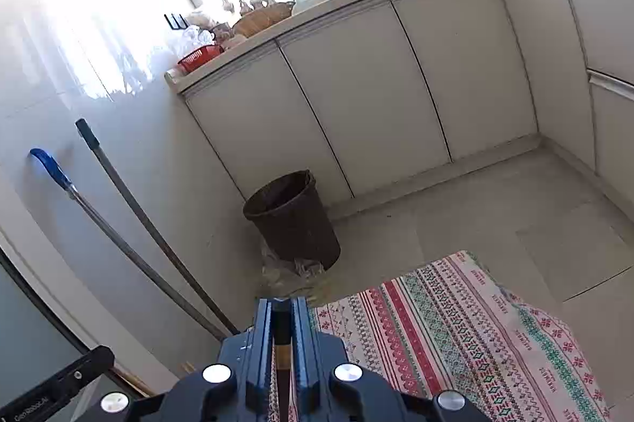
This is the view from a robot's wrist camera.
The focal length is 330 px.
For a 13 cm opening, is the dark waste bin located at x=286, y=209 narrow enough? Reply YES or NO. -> NO
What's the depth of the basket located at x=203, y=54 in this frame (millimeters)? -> 1096 mm
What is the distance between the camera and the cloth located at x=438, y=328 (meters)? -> 0.422 m
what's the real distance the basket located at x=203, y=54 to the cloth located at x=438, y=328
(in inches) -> 46.0 in
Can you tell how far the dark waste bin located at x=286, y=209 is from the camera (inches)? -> 38.2 in
